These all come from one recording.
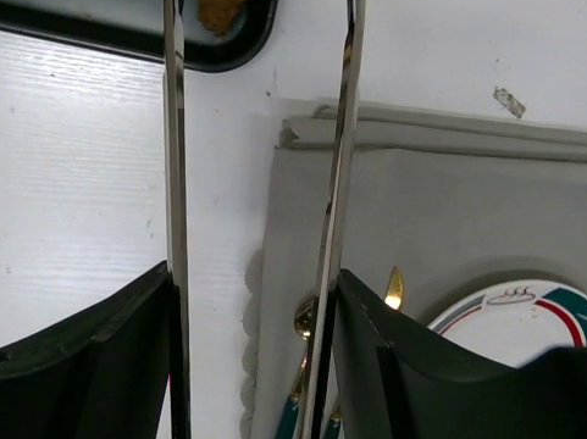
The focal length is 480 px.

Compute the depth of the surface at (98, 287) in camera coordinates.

13.9 inches

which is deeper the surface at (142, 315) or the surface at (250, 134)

the surface at (250, 134)

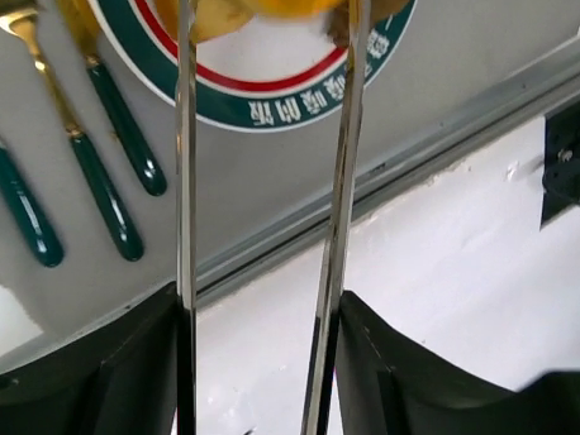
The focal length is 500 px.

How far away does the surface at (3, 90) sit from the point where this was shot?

9.6 inches

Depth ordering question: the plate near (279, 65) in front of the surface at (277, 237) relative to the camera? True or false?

true

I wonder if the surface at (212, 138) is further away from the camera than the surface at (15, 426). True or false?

true

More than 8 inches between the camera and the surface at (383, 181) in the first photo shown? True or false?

true

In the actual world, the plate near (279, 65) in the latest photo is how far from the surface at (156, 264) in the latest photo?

5.8 inches

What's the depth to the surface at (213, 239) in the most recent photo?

13.0 inches

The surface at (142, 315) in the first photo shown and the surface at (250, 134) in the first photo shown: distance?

9.5 inches

